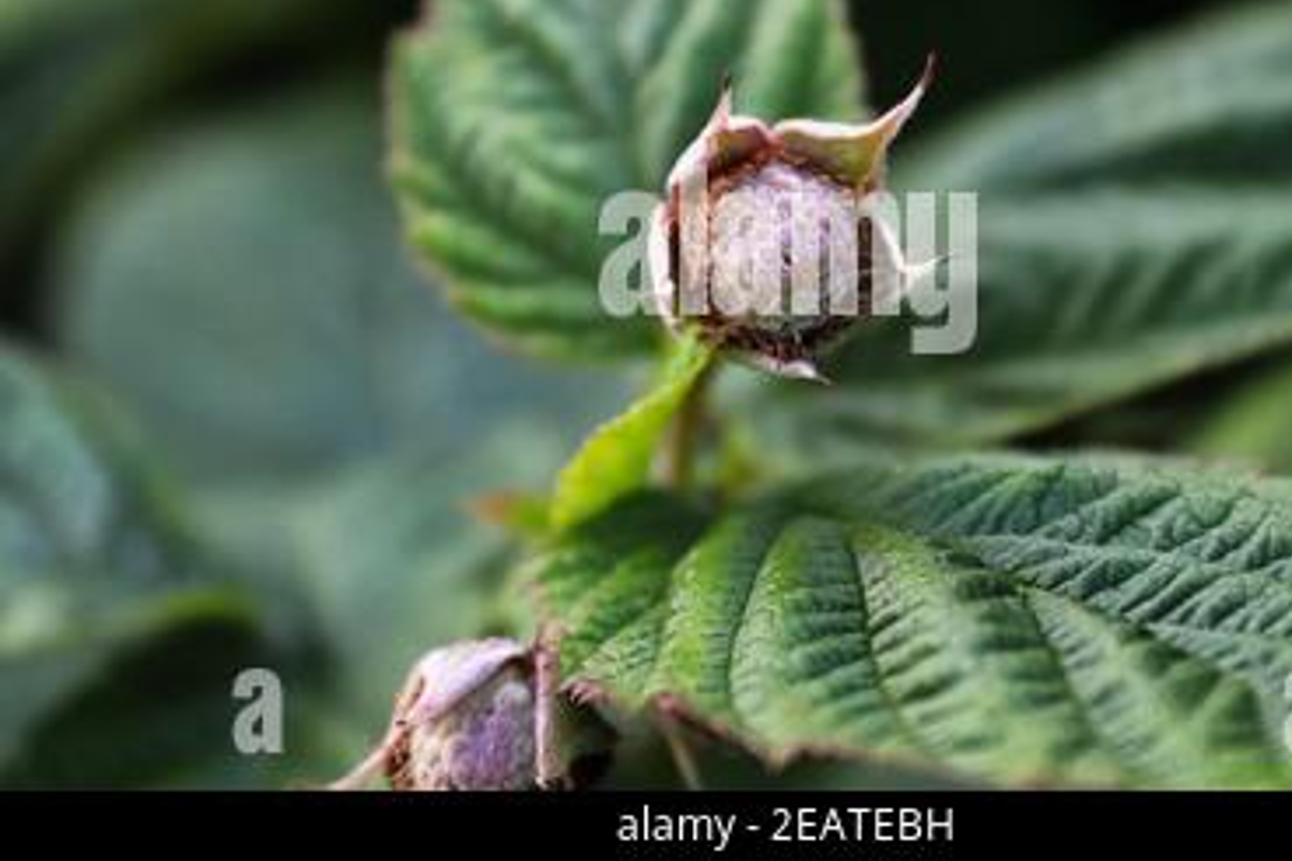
farther from camera: the unripe raspberry at (779,236) or the serrated green leaf at (596,43)?
=> serrated green leaf
Set the gripper width for the unripe raspberry at (779,236): how wide is it (centimeters)?
=> 1.1
Measure the serrated green leaf at (596,43) to the unripe raspberry at (779,236), straight line. Report lengths in centimeters.
=> 4.0
